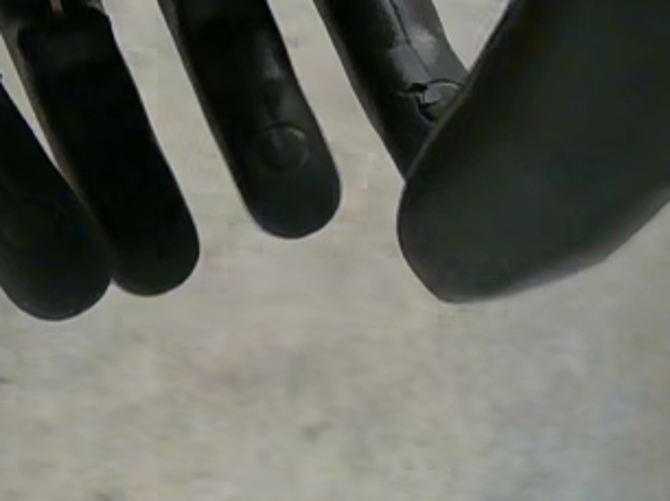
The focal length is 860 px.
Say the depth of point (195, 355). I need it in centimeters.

66.3 cm

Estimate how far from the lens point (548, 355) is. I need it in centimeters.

98.3 cm

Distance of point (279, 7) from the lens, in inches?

29.4 in

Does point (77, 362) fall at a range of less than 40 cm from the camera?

nope

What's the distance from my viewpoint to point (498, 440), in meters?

0.910 m

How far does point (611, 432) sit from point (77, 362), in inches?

28.2 in

